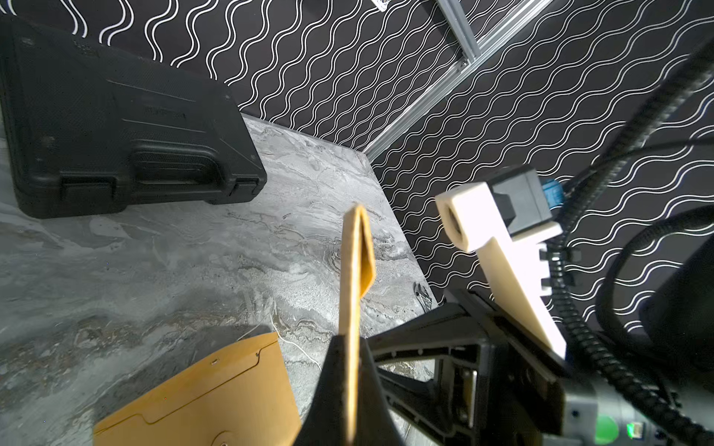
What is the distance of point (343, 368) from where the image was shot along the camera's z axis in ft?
0.248

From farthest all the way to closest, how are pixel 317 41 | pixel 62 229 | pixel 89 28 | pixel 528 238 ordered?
1. pixel 317 41
2. pixel 89 28
3. pixel 62 229
4. pixel 528 238

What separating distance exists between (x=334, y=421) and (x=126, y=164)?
0.942 ft

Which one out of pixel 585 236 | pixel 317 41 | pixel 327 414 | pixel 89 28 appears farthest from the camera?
pixel 585 236

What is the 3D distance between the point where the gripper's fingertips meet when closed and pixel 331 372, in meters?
0.022

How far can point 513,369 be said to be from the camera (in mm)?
136

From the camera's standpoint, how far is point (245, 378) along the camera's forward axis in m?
0.277

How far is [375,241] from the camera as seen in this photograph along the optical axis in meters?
0.607

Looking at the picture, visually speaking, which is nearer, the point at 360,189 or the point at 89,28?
the point at 89,28

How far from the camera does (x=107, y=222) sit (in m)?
0.259

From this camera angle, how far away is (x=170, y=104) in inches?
11.93

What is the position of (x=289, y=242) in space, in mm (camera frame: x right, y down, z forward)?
(-105, 48, 419)

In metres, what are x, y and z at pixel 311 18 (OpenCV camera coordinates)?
(-0.072, -0.319, 0.441)

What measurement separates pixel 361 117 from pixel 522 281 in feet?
2.160

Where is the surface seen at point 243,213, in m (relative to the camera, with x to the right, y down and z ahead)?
(-0.166, 0.003, 0.383)

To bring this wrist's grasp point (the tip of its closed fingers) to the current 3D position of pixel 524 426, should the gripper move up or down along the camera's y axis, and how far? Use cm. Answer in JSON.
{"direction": "down", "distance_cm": 4.9}

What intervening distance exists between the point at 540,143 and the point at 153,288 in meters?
0.765

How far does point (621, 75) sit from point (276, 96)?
71.2 cm

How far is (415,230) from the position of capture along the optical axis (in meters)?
0.781

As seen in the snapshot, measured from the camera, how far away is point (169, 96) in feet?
1.009

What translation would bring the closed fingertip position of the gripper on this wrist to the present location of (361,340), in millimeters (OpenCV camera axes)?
(3, -7, -6)

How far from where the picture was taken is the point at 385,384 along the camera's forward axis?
0.513ft

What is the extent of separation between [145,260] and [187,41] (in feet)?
1.050

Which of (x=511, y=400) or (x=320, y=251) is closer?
(x=511, y=400)

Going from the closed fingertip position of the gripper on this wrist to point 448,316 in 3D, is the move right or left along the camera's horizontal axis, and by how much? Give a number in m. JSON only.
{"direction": "right", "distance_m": 0.062}

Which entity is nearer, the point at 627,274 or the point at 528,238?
the point at 528,238

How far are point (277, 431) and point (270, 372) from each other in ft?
0.181
